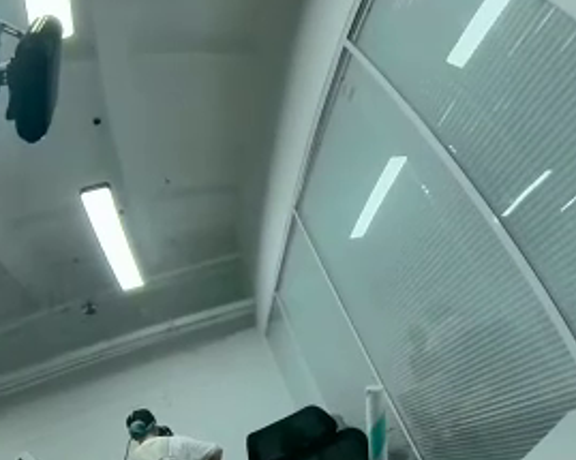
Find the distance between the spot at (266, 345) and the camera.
about 382 cm
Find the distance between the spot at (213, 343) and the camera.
about 385 cm
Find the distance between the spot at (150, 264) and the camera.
about 386 cm
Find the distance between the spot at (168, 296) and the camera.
about 385 cm
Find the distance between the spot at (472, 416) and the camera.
about 95 cm
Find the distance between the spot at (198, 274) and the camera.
about 374 cm
